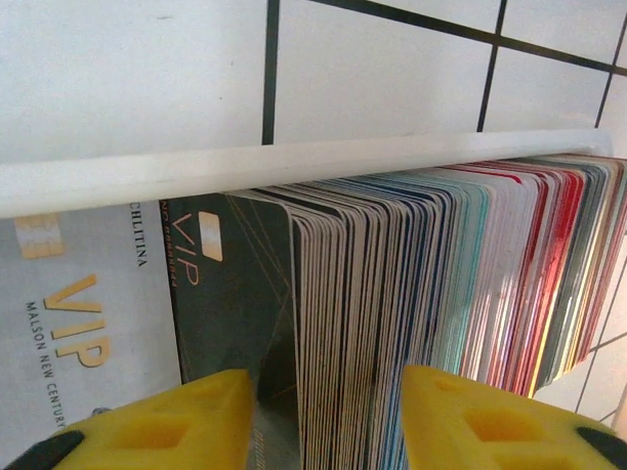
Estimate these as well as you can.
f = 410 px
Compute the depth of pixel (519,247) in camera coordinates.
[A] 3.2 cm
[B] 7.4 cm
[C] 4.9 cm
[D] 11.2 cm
[D] 11.2 cm
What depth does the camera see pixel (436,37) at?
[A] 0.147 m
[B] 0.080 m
[A] 0.147 m
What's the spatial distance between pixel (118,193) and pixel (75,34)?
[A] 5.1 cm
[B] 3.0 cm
[A] 5.1 cm
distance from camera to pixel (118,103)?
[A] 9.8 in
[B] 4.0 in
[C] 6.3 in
[B] 4.0 in
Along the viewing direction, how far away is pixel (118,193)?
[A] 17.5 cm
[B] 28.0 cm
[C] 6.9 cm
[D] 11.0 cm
[C] 6.9 cm
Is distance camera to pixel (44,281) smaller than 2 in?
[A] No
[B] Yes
[A] No
